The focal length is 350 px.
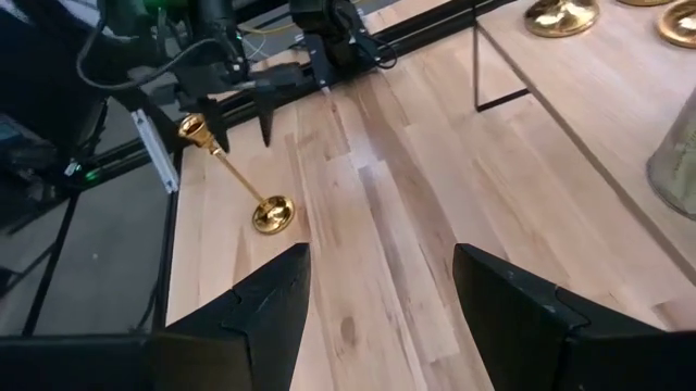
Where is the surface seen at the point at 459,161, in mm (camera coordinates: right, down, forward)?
(143, -46, 480)

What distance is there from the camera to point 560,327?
0.060m

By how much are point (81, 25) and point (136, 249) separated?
158.6 cm

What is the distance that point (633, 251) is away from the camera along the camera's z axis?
13.97 inches

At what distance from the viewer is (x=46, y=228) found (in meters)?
2.141

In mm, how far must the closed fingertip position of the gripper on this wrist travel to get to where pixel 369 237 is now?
350

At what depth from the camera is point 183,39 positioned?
0.376m

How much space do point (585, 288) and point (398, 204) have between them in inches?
8.91

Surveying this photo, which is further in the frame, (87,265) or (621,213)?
(87,265)

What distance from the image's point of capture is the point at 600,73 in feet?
1.011

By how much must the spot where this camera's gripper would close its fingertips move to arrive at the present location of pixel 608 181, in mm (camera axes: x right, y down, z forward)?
(181, -28, 154)

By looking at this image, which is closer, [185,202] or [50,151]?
[185,202]

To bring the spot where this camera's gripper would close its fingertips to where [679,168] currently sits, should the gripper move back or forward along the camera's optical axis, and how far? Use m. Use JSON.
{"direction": "forward", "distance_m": 0.099}

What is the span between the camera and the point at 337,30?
0.580m

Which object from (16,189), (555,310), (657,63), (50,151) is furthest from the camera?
(16,189)

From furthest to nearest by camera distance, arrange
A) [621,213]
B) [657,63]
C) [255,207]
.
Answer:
1. [255,207]
2. [621,213]
3. [657,63]

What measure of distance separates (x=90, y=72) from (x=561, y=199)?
68.5 cm

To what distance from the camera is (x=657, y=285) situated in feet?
1.091

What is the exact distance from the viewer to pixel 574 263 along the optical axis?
365mm

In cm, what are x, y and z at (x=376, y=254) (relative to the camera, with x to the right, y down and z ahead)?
(2.7, 7.4, 44.0)

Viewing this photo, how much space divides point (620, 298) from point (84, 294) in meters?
2.158

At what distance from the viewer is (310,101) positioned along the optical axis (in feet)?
2.139

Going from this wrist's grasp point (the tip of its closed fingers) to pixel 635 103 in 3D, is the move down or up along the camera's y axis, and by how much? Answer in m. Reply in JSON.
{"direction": "up", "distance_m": 0.092}

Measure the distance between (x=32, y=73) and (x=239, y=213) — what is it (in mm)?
2878

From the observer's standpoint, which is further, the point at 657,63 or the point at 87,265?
the point at 87,265

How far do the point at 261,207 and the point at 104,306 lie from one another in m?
1.605

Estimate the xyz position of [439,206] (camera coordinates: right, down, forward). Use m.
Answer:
(0.109, 0.015, 0.450)
